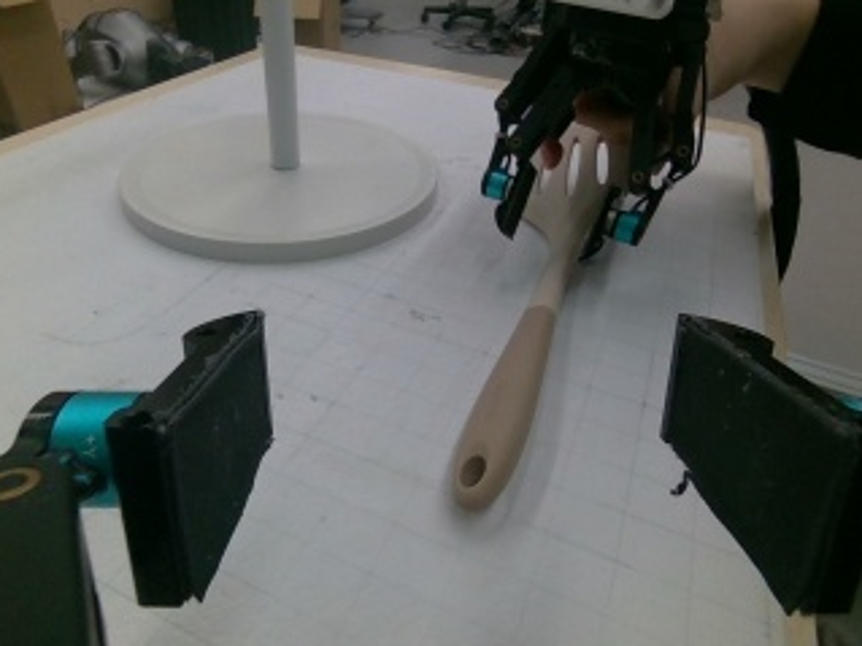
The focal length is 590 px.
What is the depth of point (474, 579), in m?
0.187
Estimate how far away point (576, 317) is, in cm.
29.9
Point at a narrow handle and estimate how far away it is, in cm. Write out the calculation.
Position in the image: (493, 441)
Endpoints: (478, 395), (530, 417)
Size in the image = √((530 − 478)² + (417 − 395)²) = 56 px
Actual size ≈ 2.2 cm
Depth = focal length × actual size ÷ size in the image = 590 × 2.2 ÷ 56 = 23.2 cm
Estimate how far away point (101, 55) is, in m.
2.177
